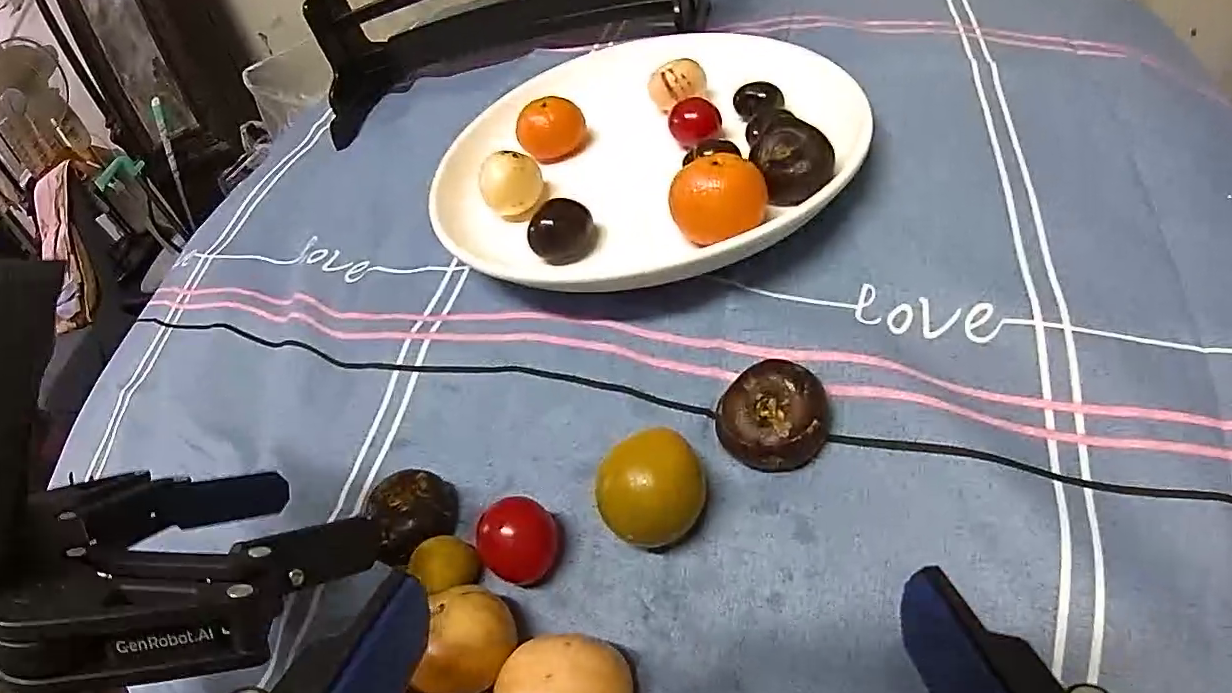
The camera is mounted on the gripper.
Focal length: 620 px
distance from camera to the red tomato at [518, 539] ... 21.1 cm
